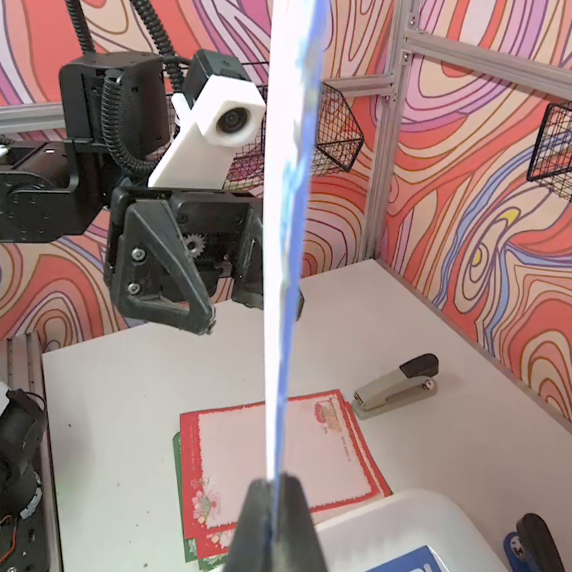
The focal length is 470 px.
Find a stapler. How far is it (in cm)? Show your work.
Pixel: (395, 382)
Edge pixels: (353, 407), (437, 369)
Apparent size = √((437 − 353)² + (407 − 369)²) = 92 px
True size ≈ 14.9 cm
Depth = focal length × true size / apparent size = 470 × 14.9 / 92 = 76.1 cm
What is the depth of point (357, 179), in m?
1.052
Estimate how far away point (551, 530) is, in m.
0.603
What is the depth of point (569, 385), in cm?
77.0
